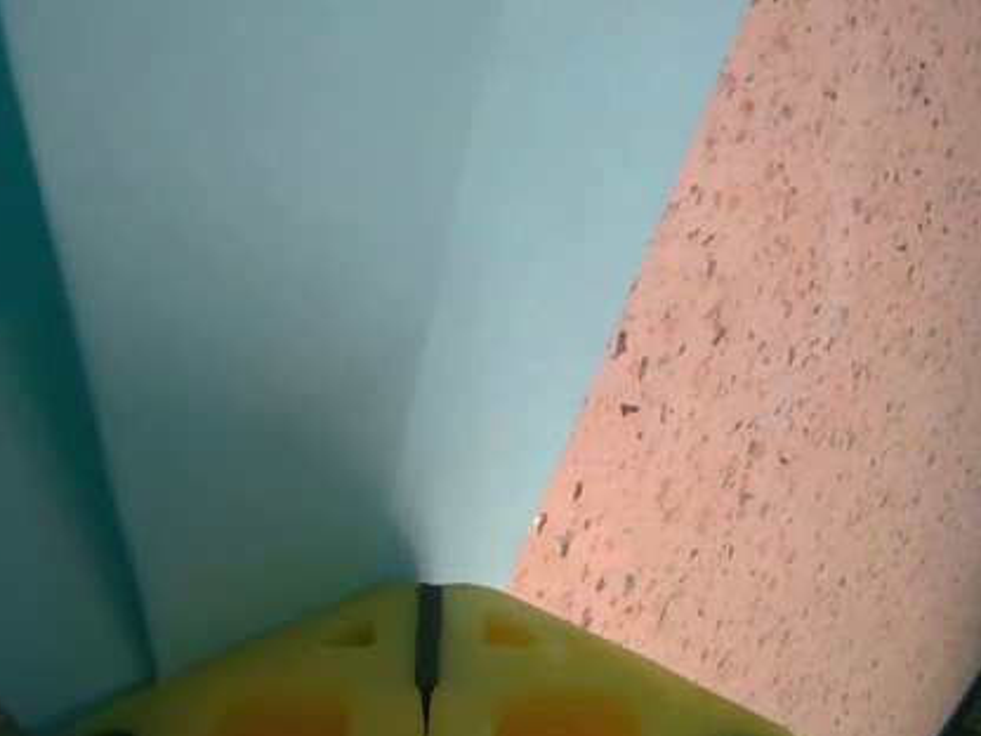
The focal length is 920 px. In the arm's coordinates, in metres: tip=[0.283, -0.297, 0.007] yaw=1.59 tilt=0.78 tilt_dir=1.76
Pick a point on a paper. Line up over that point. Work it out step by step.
Paper: at (298, 161)
Going straight down, the gripper lands at: (412, 625)
Offset right in the picture ≈ -0.011 m
Offset up in the picture ≈ 0.050 m
Picture right, in the arm's axes = (cos(yaw), sin(yaw)) = (cos(1.59), sin(1.59)) = (-0.019, 1.000)
Picture up, in the arm's axes = (-sin(yaw), cos(yaw)) = (-1.000, -0.019)
Move = offset right · picture right + offset up · picture up = -0.011 · (-0.019, 1.000) + 0.050 · (-1.000, -0.019) = (-0.050, -0.012) m
Target = tip + move = (0.283, -0.297) + (-0.050, -0.012) = (0.233, -0.309) m
Length of the move = √((-0.050)² + (-0.012)²) = 0.051 m
Lined up before moving (within 0.02 m)? 0.051 ≥ 0.02, so no
